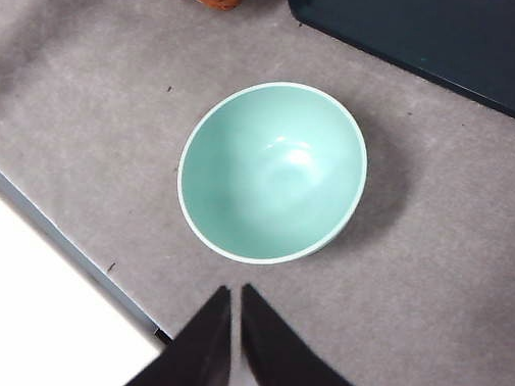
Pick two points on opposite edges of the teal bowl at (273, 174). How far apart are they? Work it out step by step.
Actual span ≈ 12.4 cm
Edge pixels: (178, 173), (366, 173)
Span in the image = 366 - 178 = 188 px
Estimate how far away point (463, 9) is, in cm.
32.9
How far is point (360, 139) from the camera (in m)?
0.28
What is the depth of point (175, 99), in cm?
39.3
